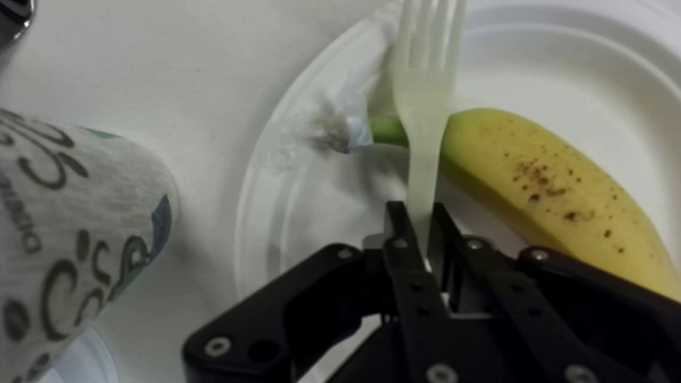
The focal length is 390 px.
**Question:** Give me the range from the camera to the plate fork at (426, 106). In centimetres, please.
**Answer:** 15 cm

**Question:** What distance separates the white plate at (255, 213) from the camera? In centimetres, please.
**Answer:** 16 cm

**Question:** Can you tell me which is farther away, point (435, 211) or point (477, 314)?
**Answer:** Point (435, 211)

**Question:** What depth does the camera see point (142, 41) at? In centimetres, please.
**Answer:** 16 cm

